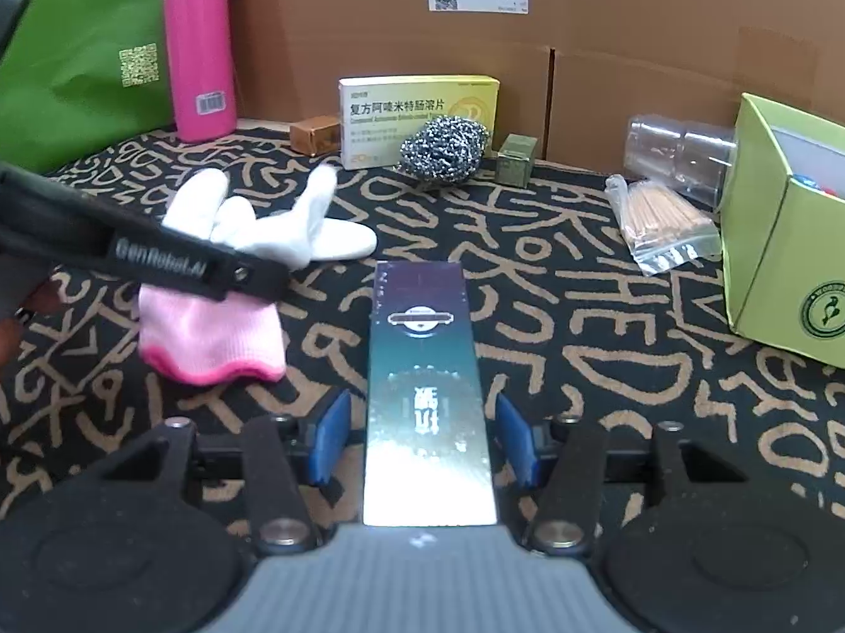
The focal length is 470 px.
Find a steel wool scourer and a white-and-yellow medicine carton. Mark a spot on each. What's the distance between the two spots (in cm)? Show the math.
Steel wool scourer: at (445, 148), depth ≈ 29.7 cm
White-and-yellow medicine carton: at (416, 117), depth ≈ 33.0 cm
Difference across the image ≈ 3.9 cm
Depth difference = 33.0 - 29.7 = 3.3 cm
Straight-line distance = √(difference across the image² + depth difference²) = √(3.9² + 3.3²) = 5.1 cm
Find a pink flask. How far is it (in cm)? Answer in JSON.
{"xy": [199, 44], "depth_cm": 36.4}
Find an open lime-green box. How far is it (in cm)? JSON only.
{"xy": [823, 278], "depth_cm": 15.9}
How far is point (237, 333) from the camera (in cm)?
17.6
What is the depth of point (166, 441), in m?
0.08
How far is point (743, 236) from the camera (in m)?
0.21
